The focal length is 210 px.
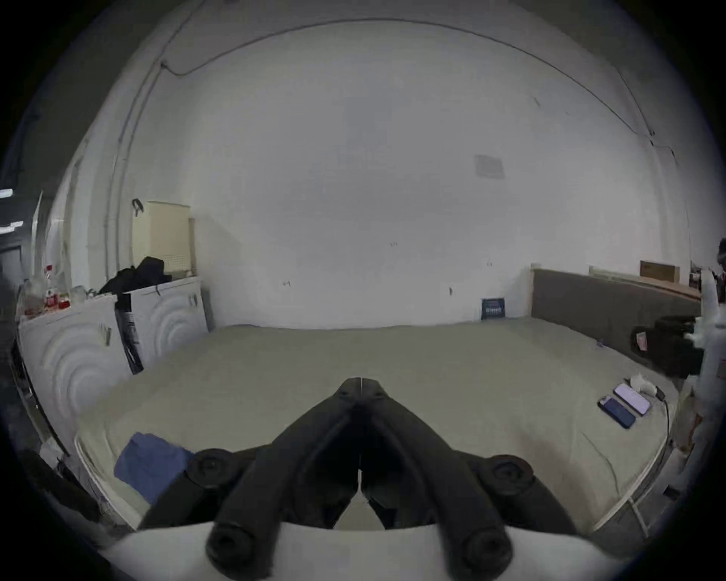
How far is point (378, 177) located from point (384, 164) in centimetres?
9.5

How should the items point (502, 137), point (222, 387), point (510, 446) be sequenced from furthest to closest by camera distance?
point (502, 137)
point (222, 387)
point (510, 446)

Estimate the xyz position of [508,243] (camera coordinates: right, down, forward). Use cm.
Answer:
(94.1, -31.1, 116.9)

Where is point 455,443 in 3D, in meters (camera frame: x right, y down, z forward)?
(0.201, 0.330, 0.363)

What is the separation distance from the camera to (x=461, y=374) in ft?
2.10

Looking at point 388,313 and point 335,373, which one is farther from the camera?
point 388,313

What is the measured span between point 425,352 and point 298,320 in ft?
2.60

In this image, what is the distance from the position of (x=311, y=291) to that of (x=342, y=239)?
1.165ft

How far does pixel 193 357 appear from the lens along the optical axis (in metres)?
0.74

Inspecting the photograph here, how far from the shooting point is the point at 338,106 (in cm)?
104.4

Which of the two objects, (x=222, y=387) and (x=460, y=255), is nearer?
(x=222, y=387)

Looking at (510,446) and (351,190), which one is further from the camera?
(351,190)

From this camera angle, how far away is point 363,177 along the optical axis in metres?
1.14

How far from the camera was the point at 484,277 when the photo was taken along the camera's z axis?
1.21 meters

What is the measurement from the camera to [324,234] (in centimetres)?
119.4

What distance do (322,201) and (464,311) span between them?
1.09 metres

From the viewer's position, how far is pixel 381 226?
118.3 centimetres

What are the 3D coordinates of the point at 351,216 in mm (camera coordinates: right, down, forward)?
(-68, -424, 1176)

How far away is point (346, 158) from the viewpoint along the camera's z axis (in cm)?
111.5

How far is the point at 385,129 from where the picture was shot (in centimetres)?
107.6

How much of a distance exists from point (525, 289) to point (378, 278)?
3.355ft

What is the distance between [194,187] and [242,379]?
4.820 feet

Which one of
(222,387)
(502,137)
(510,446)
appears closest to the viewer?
(510,446)
